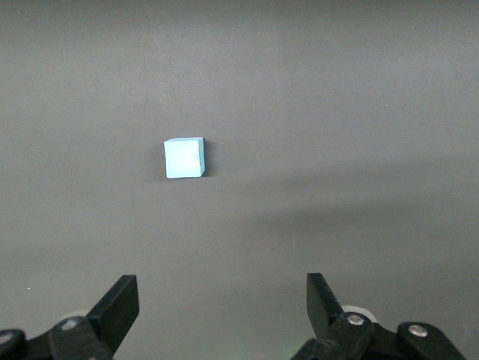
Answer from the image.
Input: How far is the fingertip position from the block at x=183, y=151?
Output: 35.1 cm
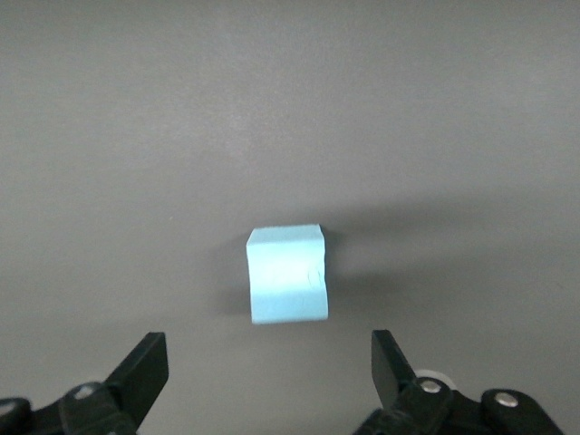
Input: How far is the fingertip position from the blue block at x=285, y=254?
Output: 9.6 cm
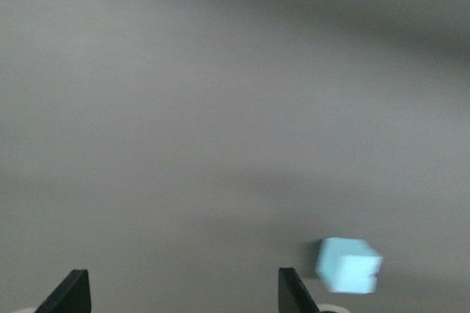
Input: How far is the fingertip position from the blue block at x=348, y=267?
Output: 40.3 cm
